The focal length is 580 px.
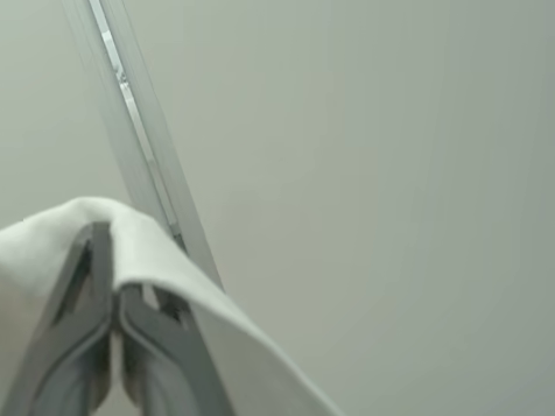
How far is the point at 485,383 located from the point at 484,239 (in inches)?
6.33

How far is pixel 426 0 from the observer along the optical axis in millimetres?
717

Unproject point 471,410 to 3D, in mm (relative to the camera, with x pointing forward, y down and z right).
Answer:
(736, 225, 207)

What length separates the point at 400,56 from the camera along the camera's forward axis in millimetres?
724

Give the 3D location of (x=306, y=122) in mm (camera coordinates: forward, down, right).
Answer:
(741, -104, 32)

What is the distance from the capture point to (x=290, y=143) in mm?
744

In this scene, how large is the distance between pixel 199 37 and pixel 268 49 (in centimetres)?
8.9

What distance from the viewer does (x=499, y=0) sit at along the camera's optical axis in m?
0.709

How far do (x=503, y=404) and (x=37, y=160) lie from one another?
636mm

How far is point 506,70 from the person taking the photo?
0.713 metres

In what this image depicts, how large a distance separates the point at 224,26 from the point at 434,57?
0.243m

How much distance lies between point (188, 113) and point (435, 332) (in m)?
0.388

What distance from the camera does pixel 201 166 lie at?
29.80 inches

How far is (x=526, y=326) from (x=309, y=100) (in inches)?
13.38

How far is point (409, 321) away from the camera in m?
0.739

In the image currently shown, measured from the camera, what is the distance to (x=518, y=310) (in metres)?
0.726

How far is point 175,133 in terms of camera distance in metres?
0.756

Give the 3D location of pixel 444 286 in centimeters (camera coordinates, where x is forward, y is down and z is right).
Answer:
(73.4, 8.7, 17.9)
